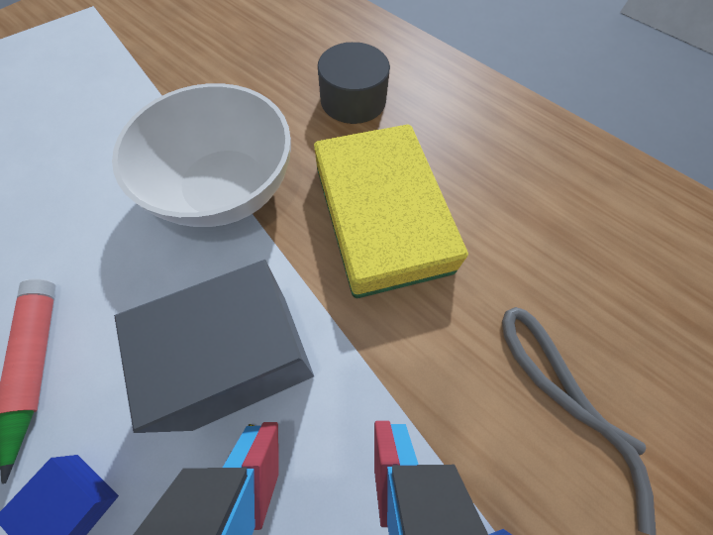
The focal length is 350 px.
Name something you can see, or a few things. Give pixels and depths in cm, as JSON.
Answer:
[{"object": "marker", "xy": [24, 367], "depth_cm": 17.7}, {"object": "cylinder", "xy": [354, 81], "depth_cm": 24.5}, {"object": "block", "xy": [209, 351], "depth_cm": 14.1}, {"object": "sponge", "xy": [387, 211], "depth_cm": 20.6}, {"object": "bowl", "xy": [203, 155], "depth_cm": 24.7}]

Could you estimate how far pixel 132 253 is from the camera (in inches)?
8.66

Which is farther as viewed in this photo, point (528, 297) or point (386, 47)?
point (386, 47)

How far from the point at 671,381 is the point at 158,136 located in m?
0.343

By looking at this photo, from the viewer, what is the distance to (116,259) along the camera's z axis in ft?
0.715

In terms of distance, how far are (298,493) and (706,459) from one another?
20.9 cm

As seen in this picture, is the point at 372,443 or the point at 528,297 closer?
the point at 372,443

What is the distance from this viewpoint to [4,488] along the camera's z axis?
0.167 m

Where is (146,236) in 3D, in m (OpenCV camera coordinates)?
(-0.136, -0.020, 0.225)

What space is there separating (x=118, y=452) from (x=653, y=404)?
0.925 ft

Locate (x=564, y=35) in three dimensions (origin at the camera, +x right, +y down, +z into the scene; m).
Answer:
(0.774, -0.862, 1.291)

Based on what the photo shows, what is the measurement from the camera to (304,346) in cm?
19.8

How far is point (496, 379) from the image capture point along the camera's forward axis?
0.193 metres

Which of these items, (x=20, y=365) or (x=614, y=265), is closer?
(x=20, y=365)

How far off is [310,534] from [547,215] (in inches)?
9.20

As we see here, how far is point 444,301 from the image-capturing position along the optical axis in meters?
0.211

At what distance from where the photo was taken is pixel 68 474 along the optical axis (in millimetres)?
156

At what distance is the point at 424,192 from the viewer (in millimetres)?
212
